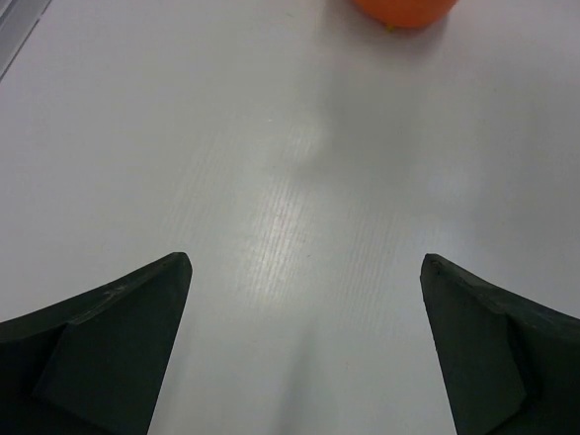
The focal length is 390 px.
1. Compute the distance between the fingertips and the orange tub @ (402,1).
A: 33.7 cm
B: 56.8 cm
A
